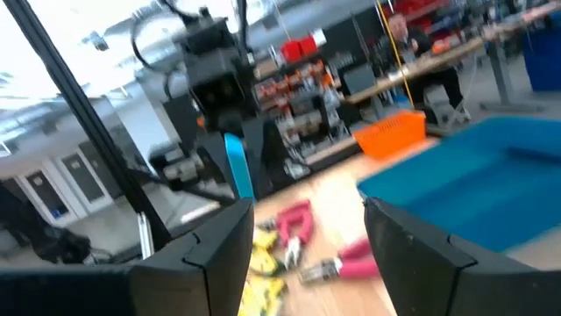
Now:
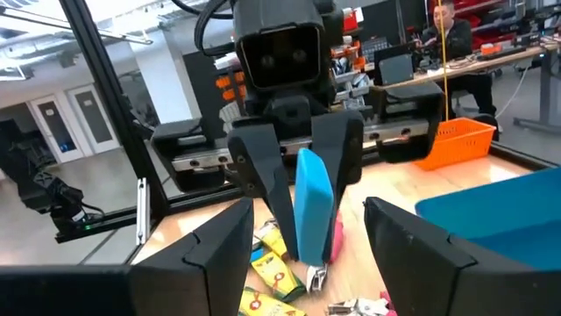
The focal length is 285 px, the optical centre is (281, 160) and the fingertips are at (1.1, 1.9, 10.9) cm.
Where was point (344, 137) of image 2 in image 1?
[262, 130]
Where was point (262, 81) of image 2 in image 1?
[210, 109]
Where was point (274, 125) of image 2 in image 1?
[221, 132]
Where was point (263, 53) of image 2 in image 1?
[207, 93]
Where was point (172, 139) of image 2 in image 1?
[161, 155]
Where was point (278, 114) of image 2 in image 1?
[224, 127]
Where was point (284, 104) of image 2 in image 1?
[226, 120]
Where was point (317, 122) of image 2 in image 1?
[246, 125]
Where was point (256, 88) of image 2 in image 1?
[207, 114]
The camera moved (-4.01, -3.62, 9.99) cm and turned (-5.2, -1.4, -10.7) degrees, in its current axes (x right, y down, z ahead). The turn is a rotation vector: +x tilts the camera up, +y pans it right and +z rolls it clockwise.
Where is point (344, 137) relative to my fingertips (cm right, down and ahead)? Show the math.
In image 1: (262, 130)
Lens distortion: small
With the camera's turn undone = (262, 130) rotated by (5.2, 1.4, 10.7) degrees = (277, 101)
Disparity in x = 277 - 344 = -67 px
Pixels from centre = 277 - 281 = -4 px
Depth = (focal length * move right - pixels from centre * move ahead) / disparity = (285 * (-4.01) - (-4) * 9.99) / (-67) = (-1142.85 - (-39.96)) / (-67) = -1102.89 / (-67) = 16.5 cm
Right of the camera = (x - centre x) * depth / focal length = (344 - 281) * 16.5 / 285 = 3.6 cm
Down from the camera = (y - centre y) * depth / focal length = (137 - 160) * 16.5 / 285 = -1.3 cm
From the fingertips = (right, down, depth) - fingertips = (3.6, -1.3, 16.5) - (1.1, 1.9, 10.9) = (2.5, -3.2, 5.6) cm
If I closed now, would that point be between the fingertips? no
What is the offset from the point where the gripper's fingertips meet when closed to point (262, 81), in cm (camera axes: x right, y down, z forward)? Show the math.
In image 1: (210, 109)
Lens distortion: small
With the camera's turn undone = (210, 109) rotated by (5.2, 1.4, 10.7) degrees = (229, 70)
Disparity in x = 229 - 262 = -33 px
Pixels from centre = 229 - 281 = -52 px
Depth = (focal length * move right - pixels from centre * move ahead) / disparity = (285 * (-4.01) - (-52) * 9.99) / (-33) = (-1142.85 - (-519.48)) / (-33) = -623.37 / (-33) = 18.9 cm
Right of the camera = (x - centre x) * depth / focal length = (262 - 281) * 18.9 / 285 = -1.3 cm
Down from the camera = (y - centre y) * depth / focal length = (81 - 160) * 18.9 / 285 = -5.2 cm
From the fingertips = (right, down, depth) - fingertips = (-1.3, -5.2, 18.9) - (1.1, 1.9, 10.9) = (-2.4, -7.1, 8.0) cm
If I closed now, would that point be between the fingertips? no
